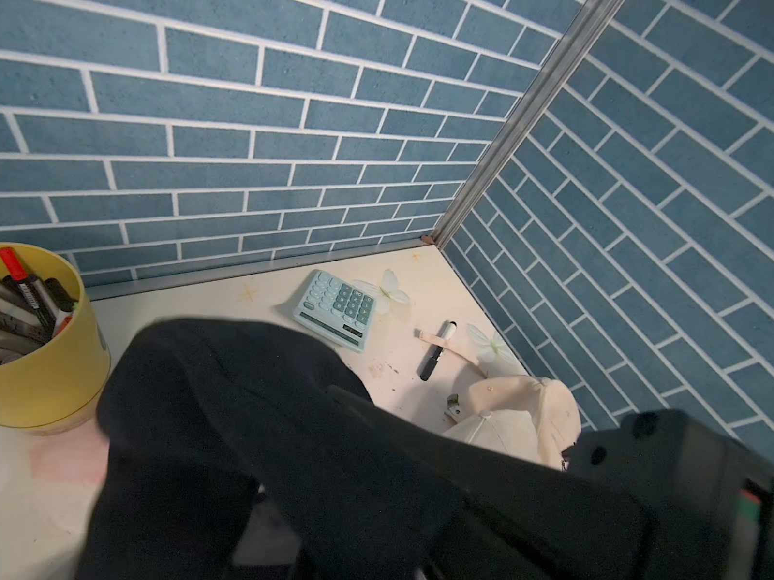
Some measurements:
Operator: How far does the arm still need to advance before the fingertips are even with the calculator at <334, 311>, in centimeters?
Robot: 40.8 cm.
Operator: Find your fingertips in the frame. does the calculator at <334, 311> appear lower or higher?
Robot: Higher.
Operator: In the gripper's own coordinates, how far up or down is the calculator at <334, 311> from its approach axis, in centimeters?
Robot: Down: 15.1 cm.
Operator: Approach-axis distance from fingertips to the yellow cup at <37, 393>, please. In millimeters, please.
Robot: 152 mm.
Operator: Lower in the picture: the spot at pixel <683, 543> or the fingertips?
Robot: The spot at pixel <683, 543>.
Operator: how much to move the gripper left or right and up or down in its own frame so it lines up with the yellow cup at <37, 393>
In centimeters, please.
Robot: Left: 26.1 cm; down: 9.2 cm.
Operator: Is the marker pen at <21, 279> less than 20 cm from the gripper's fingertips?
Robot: No.
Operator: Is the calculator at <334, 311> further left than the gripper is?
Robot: Yes.
